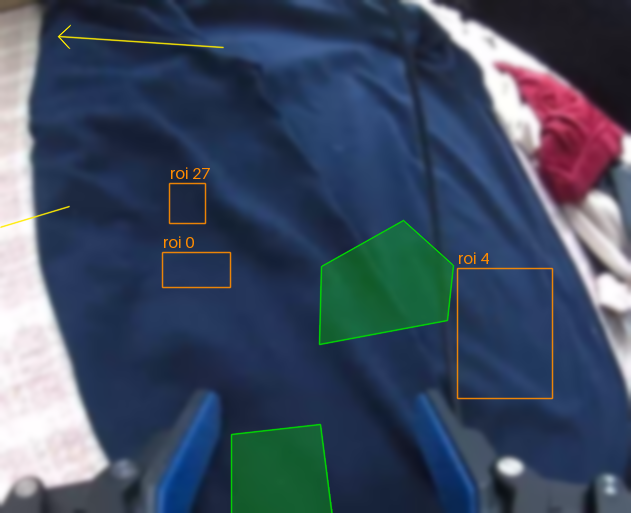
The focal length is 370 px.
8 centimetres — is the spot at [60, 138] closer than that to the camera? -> nope
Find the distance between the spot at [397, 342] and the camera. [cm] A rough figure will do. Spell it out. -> seventeen centimetres
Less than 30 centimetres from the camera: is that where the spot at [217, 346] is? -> yep
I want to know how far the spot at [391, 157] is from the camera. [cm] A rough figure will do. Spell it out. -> twenty-three centimetres
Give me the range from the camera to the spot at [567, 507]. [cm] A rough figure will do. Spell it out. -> five centimetres
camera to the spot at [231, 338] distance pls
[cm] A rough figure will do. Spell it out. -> thirteen centimetres
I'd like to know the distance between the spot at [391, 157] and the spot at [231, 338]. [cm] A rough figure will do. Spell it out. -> sixteen centimetres
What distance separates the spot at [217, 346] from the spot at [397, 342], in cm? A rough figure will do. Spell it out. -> eight centimetres
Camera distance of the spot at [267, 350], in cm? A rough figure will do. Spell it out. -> fourteen centimetres
